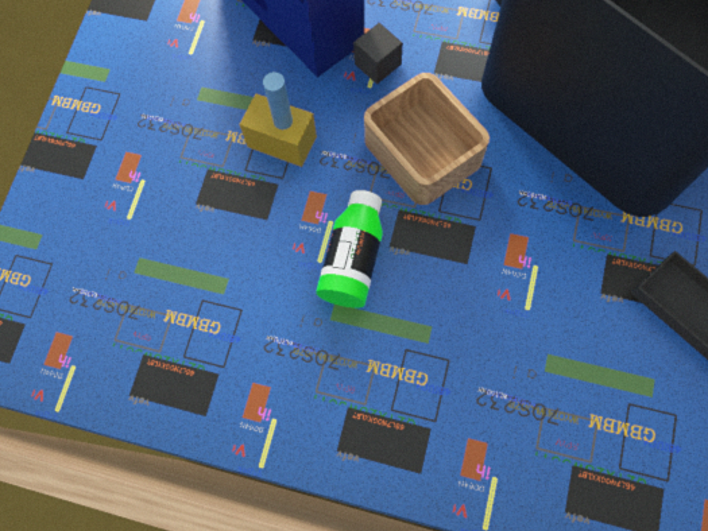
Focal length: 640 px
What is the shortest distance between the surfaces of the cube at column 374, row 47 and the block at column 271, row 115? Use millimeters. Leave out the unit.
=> 85
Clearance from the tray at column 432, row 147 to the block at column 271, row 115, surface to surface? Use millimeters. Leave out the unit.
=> 49
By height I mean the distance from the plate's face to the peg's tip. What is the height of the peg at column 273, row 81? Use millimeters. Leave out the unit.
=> 61
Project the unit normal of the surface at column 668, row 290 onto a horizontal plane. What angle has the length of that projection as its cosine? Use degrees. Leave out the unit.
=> 90
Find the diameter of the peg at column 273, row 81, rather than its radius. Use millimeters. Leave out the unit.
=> 18
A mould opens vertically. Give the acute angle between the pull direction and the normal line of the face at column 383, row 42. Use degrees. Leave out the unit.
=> 0
